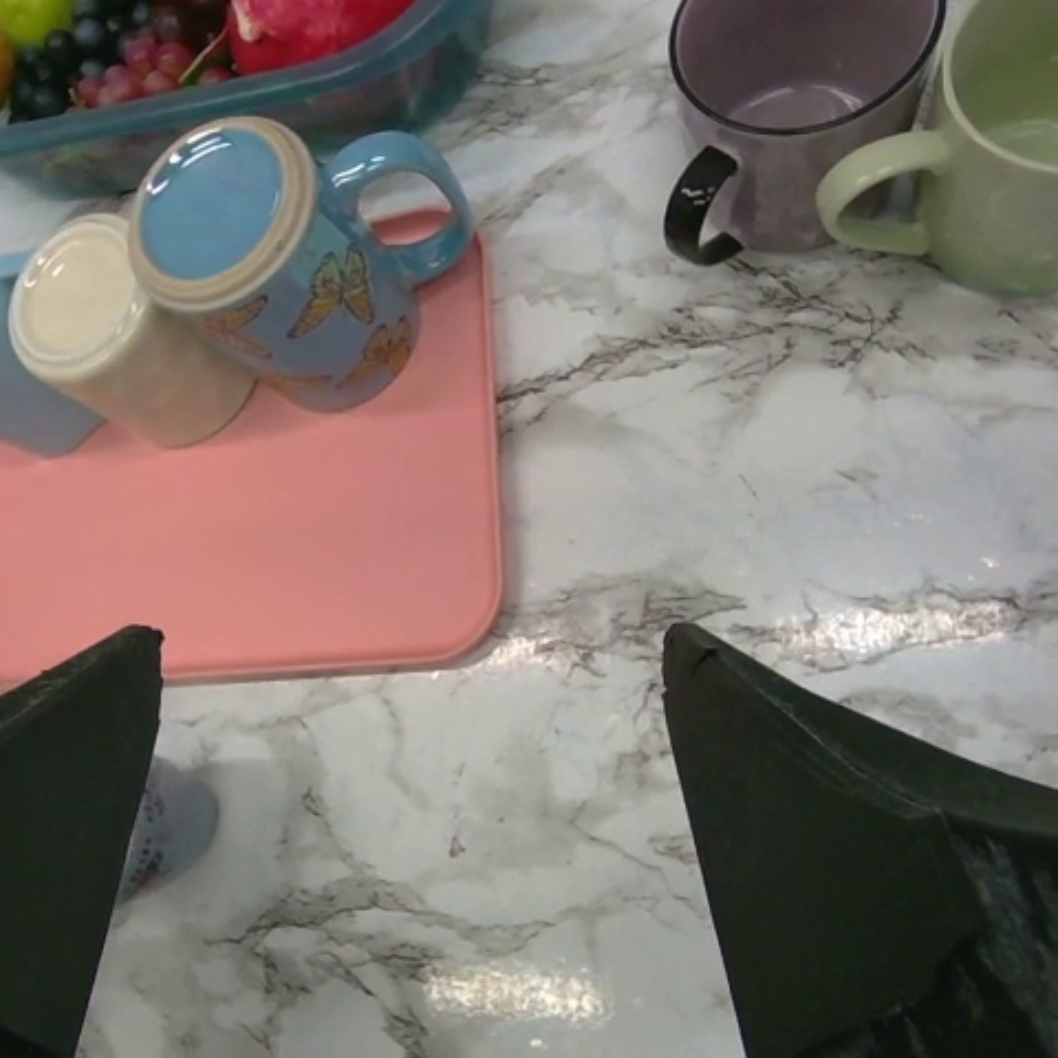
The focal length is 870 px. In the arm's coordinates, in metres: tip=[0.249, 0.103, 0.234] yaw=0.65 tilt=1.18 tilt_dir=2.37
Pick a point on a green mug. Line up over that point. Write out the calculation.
Green mug: pixel (1052, 144)
Where the gripper would land: (616, 726)
Gap right in the image ~ 0.189 m
Gap up in the image ~ 0.218 m
Image right, in the arm's axes = (cos(yaw), sin(yaw)) = (cos(0.65), sin(0.65)) = (0.796, 0.605)
Image up, in the arm's axes = (-sin(yaw), cos(yaw)) = (-0.605, 0.796)
Move = gap right * image right + gap up * image up = 0.189 * (0.796, 0.605) + 0.218 * (-0.605, 0.796) = (0.019, 0.288) m
Target = tip + move = (0.249, 0.103) + (0.019, 0.288) = (0.268, 0.391) m
Distance to move = sqrt(0.019**2 + 0.288**2) = 0.289 m
Lined up to begin with (within 0.02 m)? 0.289 >= 0.02, so no
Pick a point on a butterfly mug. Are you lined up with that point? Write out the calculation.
Butterfly mug: pixel (254, 243)
Where the gripper would land: (616, 726)
Gap right in the image ~ -0.101 m
Gap up in the image ~ 0.168 m
Image right, in the arm's axes = (cos(yaw), sin(yaw)) = (cos(0.65), sin(0.65)) = (0.796, 0.605)
Image up, in the arm's axes = (-sin(yaw), cos(yaw)) = (-0.605, 0.796)
Move = gap right * image right + gap up * image up = -0.101 * (0.796, 0.605) + 0.168 * (-0.605, 0.796) = (-0.182, 0.073) m
Target = tip + move = (0.249, 0.103) + (-0.182, 0.073) = (0.067, 0.176) m
Distance to move = sqrt((-0.182)**2 + 0.073**2) = 0.196 m
Lined up (within 0.02 m)? 0.196 >= 0.02, so no
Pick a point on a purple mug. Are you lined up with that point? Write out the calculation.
Purple mug: pixel (787, 82)
Where the gripper would land: (616, 726)
Gap right in the image ~ 0.095 m
Gap up in the image ~ 0.264 m
Image right, in the arm's axes = (cos(yaw), sin(yaw)) = (cos(0.65), sin(0.65)) = (0.796, 0.605)
Image up, in the arm's axes = (-sin(yaw), cos(yaw)) = (-0.605, 0.796)
Move = gap right * image right + gap up * image up = 0.095 * (0.796, 0.605) + 0.264 * (-0.605, 0.796) = (-0.084, 0.268) m
Target = tip + move = (0.249, 0.103) + (-0.084, 0.268) = (0.165, 0.371) m
Distance to move = sqrt((-0.084)**2 + 0.268**2) = 0.281 m
Lined up (within 0.02 m)? 0.281 >= 0.02, so no
